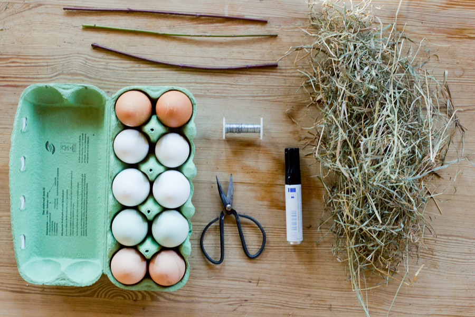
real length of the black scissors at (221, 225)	110 mm
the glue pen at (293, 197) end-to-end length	124 mm
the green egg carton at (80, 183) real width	236 mm
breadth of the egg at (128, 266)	43 mm
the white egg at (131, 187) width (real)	43 mm
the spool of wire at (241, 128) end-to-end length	52 mm
